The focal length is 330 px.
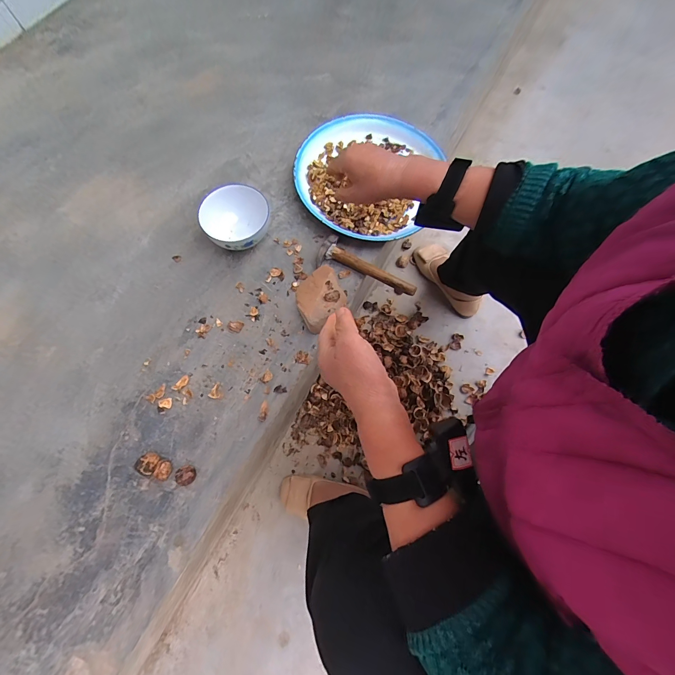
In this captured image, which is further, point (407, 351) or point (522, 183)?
point (407, 351)

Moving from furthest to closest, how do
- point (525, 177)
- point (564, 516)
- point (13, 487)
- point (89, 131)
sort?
point (89, 131), point (13, 487), point (525, 177), point (564, 516)

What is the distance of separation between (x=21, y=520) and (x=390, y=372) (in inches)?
28.93

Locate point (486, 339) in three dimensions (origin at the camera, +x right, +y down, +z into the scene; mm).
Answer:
(409, 6, 903)

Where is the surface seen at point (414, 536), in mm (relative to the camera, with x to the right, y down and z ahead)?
(61, 158, 262)

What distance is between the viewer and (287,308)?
26.55 inches

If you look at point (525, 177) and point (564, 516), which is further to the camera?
point (525, 177)

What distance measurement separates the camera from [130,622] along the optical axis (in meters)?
0.506

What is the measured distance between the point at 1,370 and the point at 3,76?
2.850 ft

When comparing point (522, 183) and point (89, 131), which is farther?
point (89, 131)

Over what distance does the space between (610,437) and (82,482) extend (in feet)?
2.387

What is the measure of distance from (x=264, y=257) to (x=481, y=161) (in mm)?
997

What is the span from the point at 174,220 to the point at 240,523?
686 mm

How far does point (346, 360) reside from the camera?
0.311 m

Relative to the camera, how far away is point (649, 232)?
7.43 inches

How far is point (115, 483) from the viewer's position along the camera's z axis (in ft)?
1.855

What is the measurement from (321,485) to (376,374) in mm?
487

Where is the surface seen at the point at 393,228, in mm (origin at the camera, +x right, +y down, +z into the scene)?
(127, -245, 743)

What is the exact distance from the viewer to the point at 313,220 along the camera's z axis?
2.394 ft

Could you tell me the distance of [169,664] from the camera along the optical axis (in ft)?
2.070

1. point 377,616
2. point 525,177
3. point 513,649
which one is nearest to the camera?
point 513,649

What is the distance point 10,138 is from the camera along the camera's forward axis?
0.817 meters

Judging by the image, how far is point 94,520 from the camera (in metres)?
0.548
